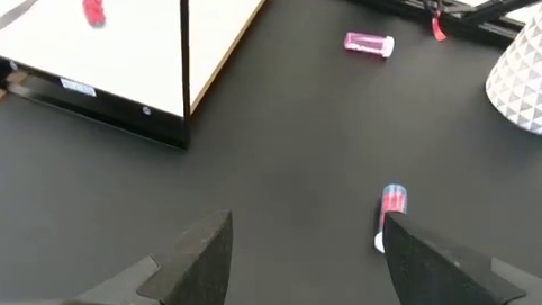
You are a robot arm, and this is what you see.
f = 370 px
The 3D distance between pixel 424,3 and pixel 115,57 comes to 0.487 m.
The image puts pixel 238,256 at a depth of 0.296 m.
From the lens, pixel 294,249 is about 0.308 m away.
Between pixel 322,147 and pixel 424,3, the nearer to the camera turns out to be pixel 322,147.
